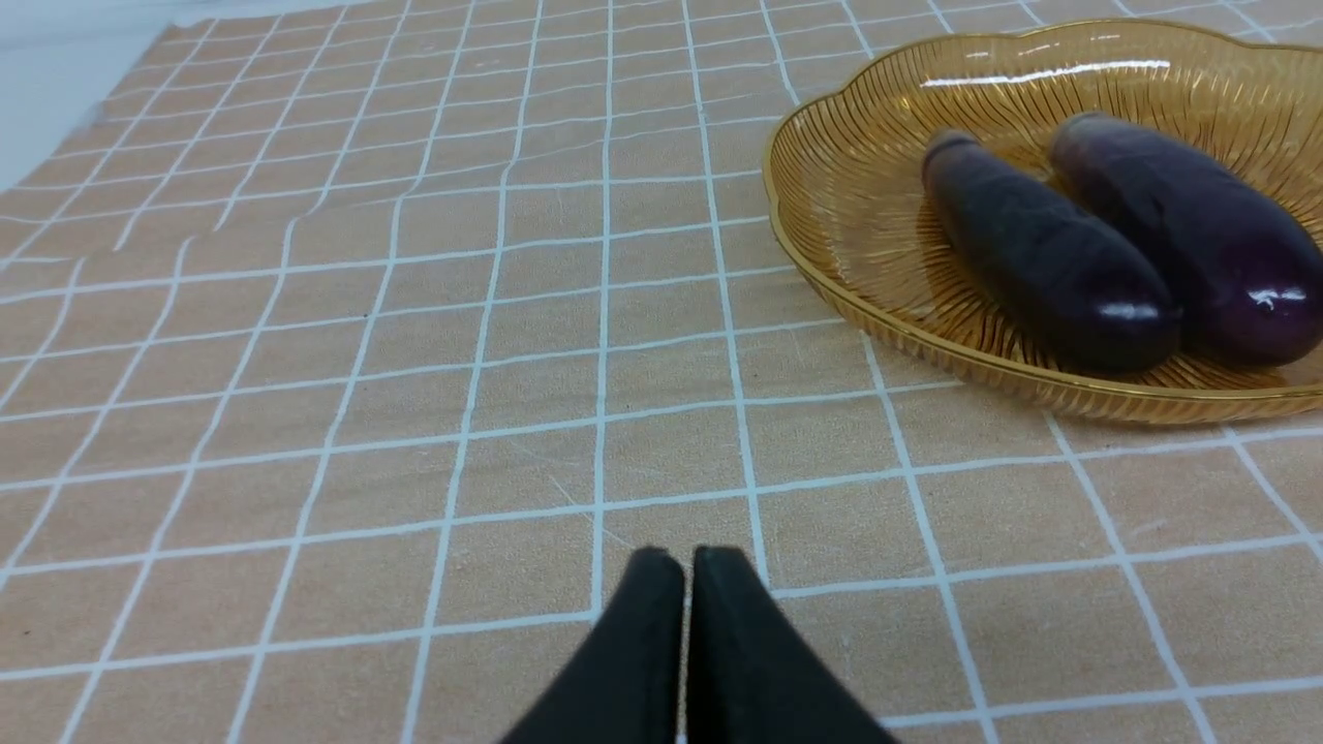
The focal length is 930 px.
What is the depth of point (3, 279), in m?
0.427
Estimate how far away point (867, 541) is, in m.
0.268
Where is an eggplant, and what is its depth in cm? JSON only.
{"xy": [1072, 282], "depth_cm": 28.5}
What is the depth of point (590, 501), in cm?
29.1
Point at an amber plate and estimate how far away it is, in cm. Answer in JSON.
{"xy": [1224, 91], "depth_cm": 38.0}
